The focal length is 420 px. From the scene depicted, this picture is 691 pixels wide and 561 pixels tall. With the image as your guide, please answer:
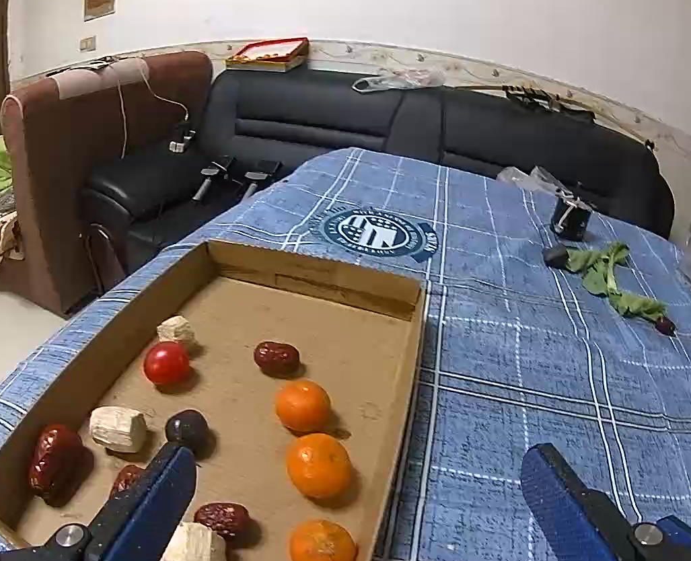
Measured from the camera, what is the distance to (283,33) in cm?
158.4

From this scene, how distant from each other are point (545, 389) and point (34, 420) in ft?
1.207

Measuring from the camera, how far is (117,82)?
1247 mm

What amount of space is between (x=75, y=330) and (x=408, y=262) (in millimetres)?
335

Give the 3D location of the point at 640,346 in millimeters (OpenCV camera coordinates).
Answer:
(304, 60, 344)

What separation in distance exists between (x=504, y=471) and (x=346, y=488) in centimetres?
10.4

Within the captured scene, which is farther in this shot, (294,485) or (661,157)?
(661,157)

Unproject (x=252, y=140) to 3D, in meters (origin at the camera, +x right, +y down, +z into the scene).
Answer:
(-0.359, -0.546, 1.518)

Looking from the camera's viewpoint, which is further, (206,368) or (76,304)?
(76,304)

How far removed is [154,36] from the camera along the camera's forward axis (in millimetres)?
1755

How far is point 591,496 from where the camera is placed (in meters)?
0.073

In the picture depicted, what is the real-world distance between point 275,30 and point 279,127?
542 millimetres

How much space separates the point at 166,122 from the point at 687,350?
179.3cm

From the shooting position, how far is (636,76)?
3.829 ft

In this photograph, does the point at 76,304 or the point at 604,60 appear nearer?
the point at 604,60

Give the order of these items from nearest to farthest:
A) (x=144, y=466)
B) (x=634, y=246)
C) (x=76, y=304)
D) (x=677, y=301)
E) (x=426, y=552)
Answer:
(x=426, y=552) → (x=144, y=466) → (x=677, y=301) → (x=634, y=246) → (x=76, y=304)

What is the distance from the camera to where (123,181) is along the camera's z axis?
1.259 m

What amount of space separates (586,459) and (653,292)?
14.24 inches

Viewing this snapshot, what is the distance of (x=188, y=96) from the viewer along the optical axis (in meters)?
1.596

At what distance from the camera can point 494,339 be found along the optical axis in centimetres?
34.0

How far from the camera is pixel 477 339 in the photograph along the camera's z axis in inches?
13.47

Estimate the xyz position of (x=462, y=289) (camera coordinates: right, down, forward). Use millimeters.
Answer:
(118, 8, 408)

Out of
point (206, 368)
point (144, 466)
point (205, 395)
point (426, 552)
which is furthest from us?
point (206, 368)
